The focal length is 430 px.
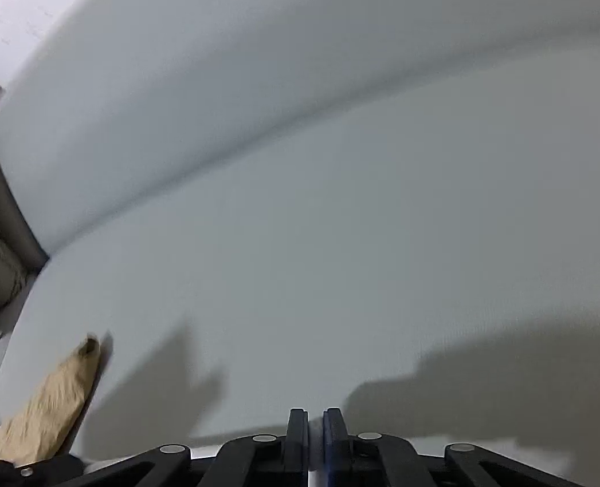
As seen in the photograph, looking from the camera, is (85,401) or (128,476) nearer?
(128,476)

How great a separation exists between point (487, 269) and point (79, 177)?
51.7 cm

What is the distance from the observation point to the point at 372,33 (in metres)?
0.33

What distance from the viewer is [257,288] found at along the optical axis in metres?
0.25

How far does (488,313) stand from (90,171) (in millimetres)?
505

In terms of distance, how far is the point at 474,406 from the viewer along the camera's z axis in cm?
13.5

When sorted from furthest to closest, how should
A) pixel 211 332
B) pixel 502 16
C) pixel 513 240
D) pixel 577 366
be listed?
1. pixel 502 16
2. pixel 211 332
3. pixel 513 240
4. pixel 577 366

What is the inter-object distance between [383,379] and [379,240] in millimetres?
81

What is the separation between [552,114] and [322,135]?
17.9cm

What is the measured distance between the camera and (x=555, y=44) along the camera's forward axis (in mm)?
268

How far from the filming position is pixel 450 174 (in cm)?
22.6

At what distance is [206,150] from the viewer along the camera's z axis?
1.422 feet

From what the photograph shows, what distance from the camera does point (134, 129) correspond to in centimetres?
45.0

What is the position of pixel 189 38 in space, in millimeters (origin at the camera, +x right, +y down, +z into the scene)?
(-110, -208, 378)

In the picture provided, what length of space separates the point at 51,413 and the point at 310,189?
260 mm

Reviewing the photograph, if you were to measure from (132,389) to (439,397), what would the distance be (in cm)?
19.9

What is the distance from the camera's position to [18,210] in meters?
0.59

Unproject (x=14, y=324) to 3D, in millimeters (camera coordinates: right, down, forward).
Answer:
(-449, 107, 548)

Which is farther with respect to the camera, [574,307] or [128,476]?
[574,307]

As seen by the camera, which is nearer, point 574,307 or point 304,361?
point 574,307

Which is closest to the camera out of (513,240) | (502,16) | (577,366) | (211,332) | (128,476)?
(128,476)

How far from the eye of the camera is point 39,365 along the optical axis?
37.3 centimetres

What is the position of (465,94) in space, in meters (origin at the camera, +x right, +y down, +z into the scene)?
(0.115, -0.110, 0.274)
